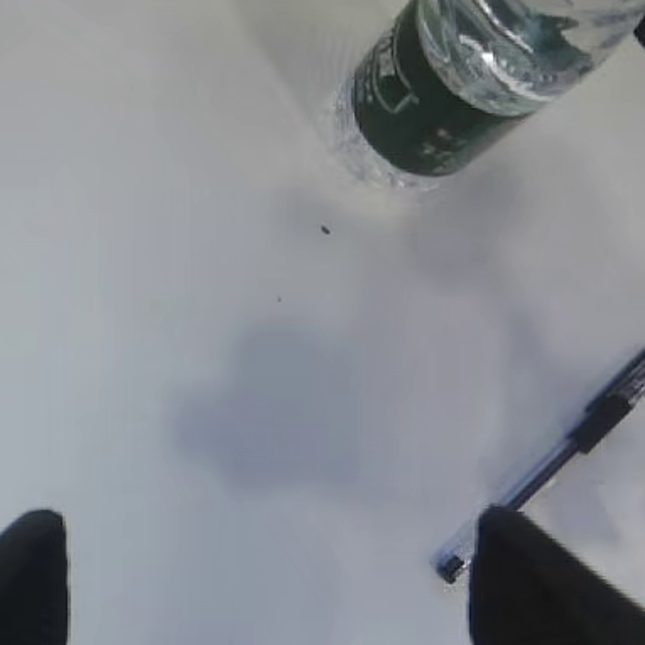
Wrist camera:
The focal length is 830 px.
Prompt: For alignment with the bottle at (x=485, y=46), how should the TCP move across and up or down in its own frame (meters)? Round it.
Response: Right: 0.07 m, up: 0.07 m

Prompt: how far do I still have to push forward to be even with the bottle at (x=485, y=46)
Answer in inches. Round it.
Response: Approx. 7 in

